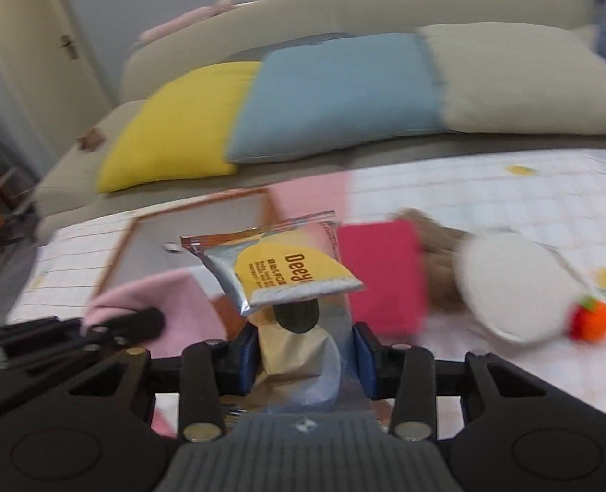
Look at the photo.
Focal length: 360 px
lens-to-snack bag at column 286, row 285 distance (centimetres): 11.8
lens-to-spot at column 305, row 47 distance (centimetres): 76.1
lens-to-spot at column 249, row 456 distance (centimetres): 5.0
lens-to-spot at column 450, row 185 distance (centimetres): 48.4
lens-to-spot at column 600, row 83 distance (centimetres): 42.0
